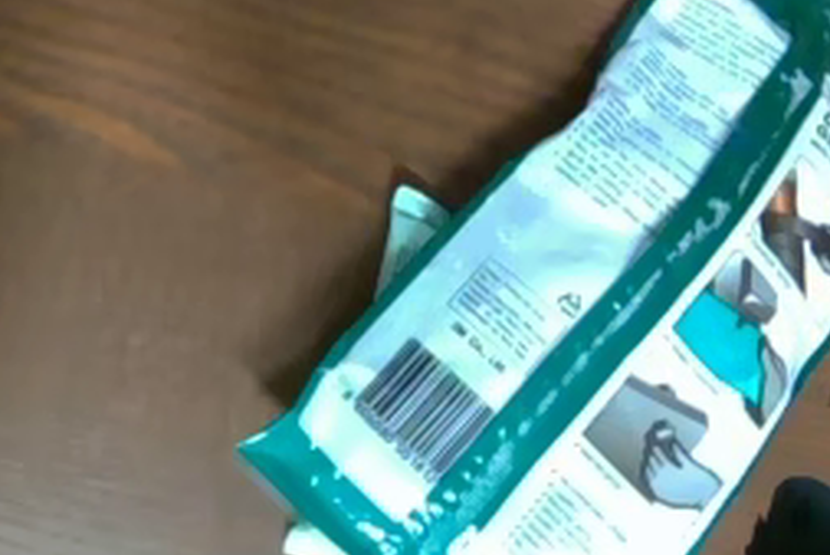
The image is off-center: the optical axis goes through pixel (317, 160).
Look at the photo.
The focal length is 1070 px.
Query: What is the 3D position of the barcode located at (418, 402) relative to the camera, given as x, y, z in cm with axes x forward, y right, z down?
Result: (34.5, 3.2, 7.8)
